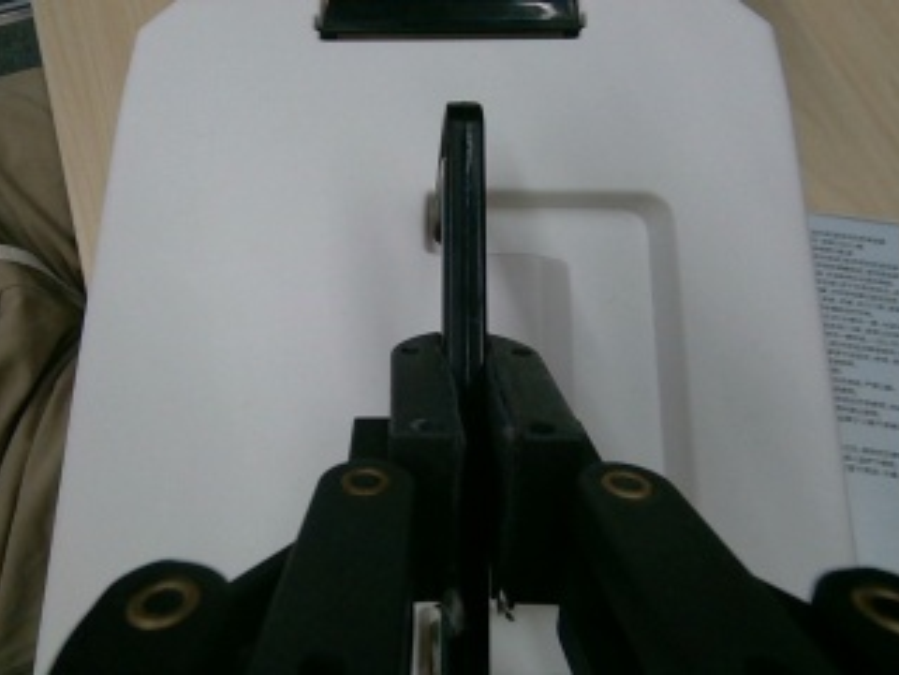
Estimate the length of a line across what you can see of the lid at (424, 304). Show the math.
Actual span ≈ 16.6 cm
Opposite edges: (85, 339), (806, 265)
Apparent span = √((806 − 85)² + (339 − 265)²) = 725 px
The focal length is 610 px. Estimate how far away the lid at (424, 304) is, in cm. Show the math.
Distance = focal length × actual span / apparent span = 610 × 16.6 / 725 = 14.0 cm
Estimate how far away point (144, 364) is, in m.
0.14
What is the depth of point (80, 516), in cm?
12.3
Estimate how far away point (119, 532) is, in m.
0.12
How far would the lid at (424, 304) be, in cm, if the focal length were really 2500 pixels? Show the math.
Distance = focal length × actual span / apparent span = 2500 × 16.6 / 725 = 57.2 cm
